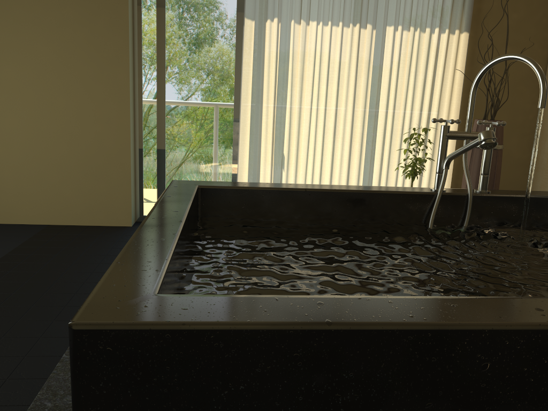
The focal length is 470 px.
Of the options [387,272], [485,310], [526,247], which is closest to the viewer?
[485,310]

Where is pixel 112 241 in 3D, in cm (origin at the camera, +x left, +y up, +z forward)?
(115, -31, 338)

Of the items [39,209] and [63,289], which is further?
[39,209]

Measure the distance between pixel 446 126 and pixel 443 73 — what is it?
2.36 m

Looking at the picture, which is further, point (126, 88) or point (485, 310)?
point (126, 88)

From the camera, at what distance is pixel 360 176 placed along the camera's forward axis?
3.82 metres

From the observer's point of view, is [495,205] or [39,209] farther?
[39,209]

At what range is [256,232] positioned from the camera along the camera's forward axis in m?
1.44

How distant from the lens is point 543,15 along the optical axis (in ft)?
12.3

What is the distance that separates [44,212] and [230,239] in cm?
288

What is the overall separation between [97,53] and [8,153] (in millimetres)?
1017

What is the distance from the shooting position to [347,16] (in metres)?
3.56

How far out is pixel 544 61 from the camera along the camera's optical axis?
3811 mm

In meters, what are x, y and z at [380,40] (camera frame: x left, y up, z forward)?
(-0.81, 1.21, 3.64)

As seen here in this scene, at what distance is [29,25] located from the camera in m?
3.42

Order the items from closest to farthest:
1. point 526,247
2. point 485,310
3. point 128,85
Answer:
point 485,310 → point 526,247 → point 128,85

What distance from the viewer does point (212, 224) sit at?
151 cm

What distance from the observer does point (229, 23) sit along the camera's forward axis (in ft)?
12.1

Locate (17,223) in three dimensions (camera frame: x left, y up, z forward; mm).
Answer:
(2003, -200, 3703)

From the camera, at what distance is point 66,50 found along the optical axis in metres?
3.48

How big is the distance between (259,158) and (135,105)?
1.07 metres

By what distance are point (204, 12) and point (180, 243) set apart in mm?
3102

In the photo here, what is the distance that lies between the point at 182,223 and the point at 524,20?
373 centimetres
